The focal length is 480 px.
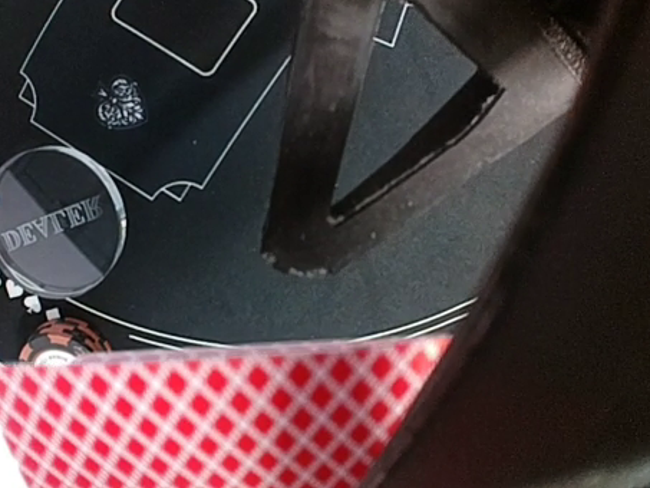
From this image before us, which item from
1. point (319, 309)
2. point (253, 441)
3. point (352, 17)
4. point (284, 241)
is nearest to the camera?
point (253, 441)

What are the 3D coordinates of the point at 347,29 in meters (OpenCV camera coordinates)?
(0.004, -0.037, 0.077)

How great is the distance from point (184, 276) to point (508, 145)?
0.135 metres

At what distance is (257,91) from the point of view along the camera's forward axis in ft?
0.555

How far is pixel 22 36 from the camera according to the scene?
0.148 m

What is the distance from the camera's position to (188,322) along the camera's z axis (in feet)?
0.631

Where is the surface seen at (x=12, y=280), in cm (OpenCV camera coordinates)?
(-12.6, 1.5, 16.7)

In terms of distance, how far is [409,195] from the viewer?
0.319 ft

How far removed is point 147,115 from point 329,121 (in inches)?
4.21

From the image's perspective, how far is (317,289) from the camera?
196mm

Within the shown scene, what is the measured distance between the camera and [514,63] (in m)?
0.085

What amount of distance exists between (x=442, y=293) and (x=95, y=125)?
157mm

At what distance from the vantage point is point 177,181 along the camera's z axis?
0.175 metres

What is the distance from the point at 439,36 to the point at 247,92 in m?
0.077

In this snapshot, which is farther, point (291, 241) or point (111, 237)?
point (111, 237)

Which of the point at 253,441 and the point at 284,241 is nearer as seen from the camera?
the point at 253,441

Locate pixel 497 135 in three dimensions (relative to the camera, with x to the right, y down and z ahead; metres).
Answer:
(0.035, -0.022, 0.093)

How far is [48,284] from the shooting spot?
171 mm

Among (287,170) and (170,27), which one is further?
(170,27)

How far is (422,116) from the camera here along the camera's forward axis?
0.181 m

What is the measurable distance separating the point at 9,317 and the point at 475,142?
0.197 m

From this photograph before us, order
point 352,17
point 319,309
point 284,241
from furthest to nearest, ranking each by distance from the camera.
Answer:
point 319,309 → point 284,241 → point 352,17

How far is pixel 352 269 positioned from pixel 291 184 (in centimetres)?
10.9
